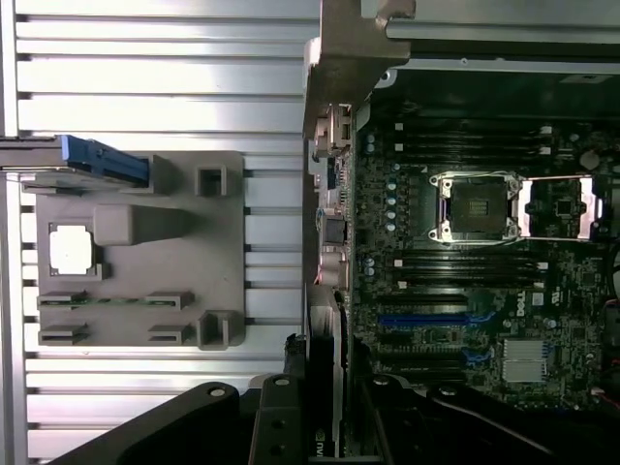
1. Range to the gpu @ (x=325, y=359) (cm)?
Around 12.7 centimeters.
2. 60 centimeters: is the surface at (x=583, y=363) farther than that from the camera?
Nope.
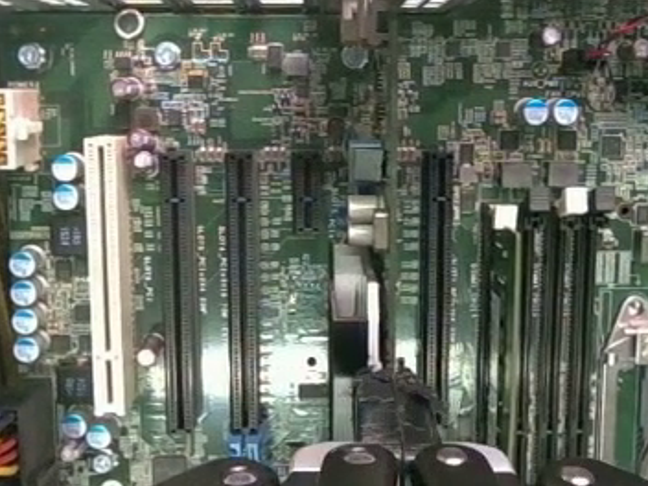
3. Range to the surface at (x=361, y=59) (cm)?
Around 22.0 centimeters.
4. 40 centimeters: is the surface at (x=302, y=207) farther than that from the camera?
Nope.
